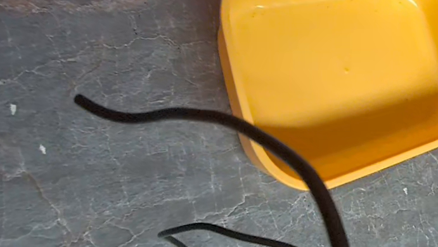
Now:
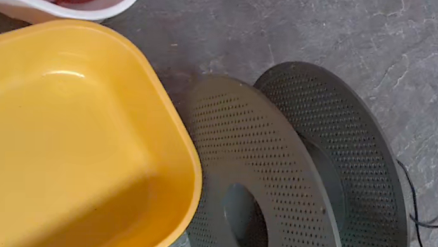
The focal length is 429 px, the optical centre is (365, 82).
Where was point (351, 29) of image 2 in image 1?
out of view
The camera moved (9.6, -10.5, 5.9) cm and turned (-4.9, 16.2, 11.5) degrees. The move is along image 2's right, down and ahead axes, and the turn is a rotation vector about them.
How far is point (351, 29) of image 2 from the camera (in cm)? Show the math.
Same point in image 1: out of view, so can't triangulate
Depth by eye ~ 58.7 cm
